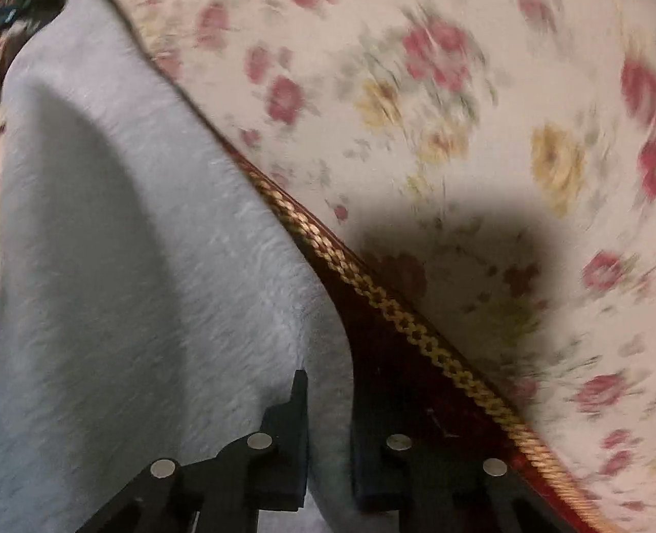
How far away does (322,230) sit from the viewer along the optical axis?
0.140 meters

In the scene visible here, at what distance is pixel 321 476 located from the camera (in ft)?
0.277

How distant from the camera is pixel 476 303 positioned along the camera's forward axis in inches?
4.44

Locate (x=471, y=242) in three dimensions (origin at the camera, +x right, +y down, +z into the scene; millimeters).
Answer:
(52, -10, 106)

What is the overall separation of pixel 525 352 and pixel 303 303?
0.304 ft

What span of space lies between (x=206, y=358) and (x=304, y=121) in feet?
0.347

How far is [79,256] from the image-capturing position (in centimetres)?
11.3

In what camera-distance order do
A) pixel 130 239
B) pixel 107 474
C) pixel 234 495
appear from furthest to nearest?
pixel 130 239
pixel 107 474
pixel 234 495

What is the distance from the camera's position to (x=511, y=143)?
0.087 meters

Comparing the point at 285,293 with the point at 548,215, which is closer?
the point at 548,215

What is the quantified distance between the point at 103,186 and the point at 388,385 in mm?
178

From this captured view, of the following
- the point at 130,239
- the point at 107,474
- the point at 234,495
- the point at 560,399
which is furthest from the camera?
the point at 130,239

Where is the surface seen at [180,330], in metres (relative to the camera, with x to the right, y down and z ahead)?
(-0.063, 0.026, 0.122)

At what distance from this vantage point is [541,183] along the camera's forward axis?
0.281 ft

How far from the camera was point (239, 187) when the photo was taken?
13.4 centimetres

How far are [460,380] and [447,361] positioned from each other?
1.2cm

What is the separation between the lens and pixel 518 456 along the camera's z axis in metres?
0.120

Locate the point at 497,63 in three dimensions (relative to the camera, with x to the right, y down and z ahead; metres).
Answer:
(0.056, -0.070, 0.078)

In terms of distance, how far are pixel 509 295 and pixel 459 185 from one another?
4.5 centimetres

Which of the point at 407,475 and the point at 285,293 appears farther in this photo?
the point at 285,293

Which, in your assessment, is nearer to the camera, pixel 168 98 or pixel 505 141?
pixel 505 141

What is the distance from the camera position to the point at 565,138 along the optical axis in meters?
0.076

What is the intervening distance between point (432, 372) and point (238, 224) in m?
0.108
